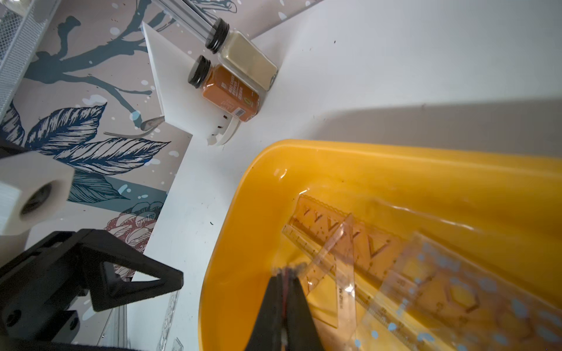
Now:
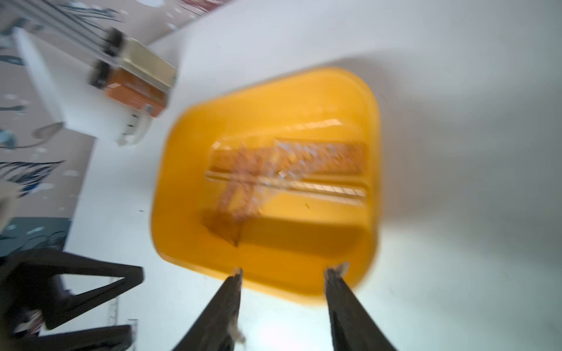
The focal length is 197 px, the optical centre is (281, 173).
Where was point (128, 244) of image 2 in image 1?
[195, 250]
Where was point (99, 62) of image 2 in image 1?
[201, 59]
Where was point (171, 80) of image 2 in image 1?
[268, 81]
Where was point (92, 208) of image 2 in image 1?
[179, 193]
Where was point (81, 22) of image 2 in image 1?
[203, 15]
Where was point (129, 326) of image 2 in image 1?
moved
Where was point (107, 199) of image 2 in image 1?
[190, 191]
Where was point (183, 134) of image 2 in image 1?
[265, 172]
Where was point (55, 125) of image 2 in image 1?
[160, 118]
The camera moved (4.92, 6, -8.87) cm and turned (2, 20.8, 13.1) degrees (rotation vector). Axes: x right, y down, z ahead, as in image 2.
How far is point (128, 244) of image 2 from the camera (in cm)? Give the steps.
Match in image 1: (195, 250)
Lens distortion: small
With the camera's turn undone = (195, 250) rotated by (-2, -20.8, -13.1) degrees = (116, 311)
Disparity in y = 311 - 244 = 67 px
Pixels from centre = 311 - 173 = 138 px
Depth = (focal length * move down - pixels from centre * move ahead) / disparity = (197 * 6 - 138 * (-8.87)) / 67 = (1182 - (-1224.06)) / 67 = 2406.06 / 67 = 35.9 cm
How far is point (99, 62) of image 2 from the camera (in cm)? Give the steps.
Match in image 1: (201, 59)
Lens distortion: small, but non-square pixels can throw off triangulation
Depth by eye ≈ 31.0 cm
